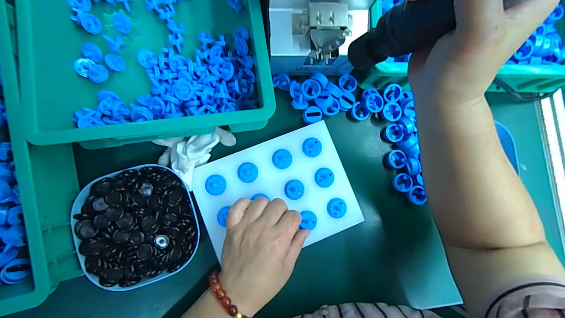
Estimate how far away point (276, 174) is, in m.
0.32
